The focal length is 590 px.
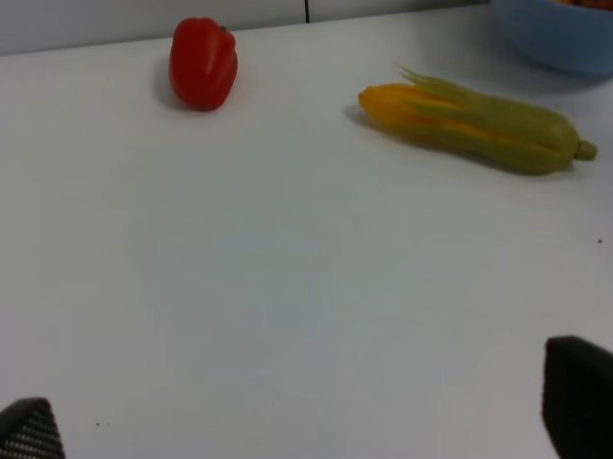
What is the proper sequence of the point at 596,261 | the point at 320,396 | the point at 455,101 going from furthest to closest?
the point at 455,101 > the point at 596,261 > the point at 320,396

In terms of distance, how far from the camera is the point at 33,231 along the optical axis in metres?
0.477

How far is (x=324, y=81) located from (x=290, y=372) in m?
0.309

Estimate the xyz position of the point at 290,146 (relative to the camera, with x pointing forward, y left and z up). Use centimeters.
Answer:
(52.8, 1.4, 7.5)

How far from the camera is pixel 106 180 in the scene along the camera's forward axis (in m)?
0.510

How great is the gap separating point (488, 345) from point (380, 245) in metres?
0.109

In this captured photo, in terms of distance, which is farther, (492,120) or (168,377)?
(492,120)

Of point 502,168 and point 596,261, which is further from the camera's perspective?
point 502,168

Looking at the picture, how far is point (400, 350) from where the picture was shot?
15.63 inches

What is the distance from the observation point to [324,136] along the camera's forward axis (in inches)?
21.03

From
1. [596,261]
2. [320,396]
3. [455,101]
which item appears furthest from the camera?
[455,101]

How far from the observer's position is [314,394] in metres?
0.380

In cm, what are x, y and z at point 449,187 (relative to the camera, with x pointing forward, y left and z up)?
(48.8, -11.8, 3.5)

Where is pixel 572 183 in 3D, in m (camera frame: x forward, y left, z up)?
(0.484, -0.218, 0.037)

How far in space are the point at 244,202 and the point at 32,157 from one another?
0.201 m

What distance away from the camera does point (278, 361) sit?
396mm

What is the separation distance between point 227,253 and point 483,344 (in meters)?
0.198

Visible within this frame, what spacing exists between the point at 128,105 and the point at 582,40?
1.342 ft

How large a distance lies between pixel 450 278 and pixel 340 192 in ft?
0.387

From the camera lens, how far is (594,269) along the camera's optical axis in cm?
43.1

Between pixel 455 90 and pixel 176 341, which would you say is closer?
pixel 176 341

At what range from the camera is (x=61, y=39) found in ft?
2.056

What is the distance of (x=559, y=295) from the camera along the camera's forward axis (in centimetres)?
41.9
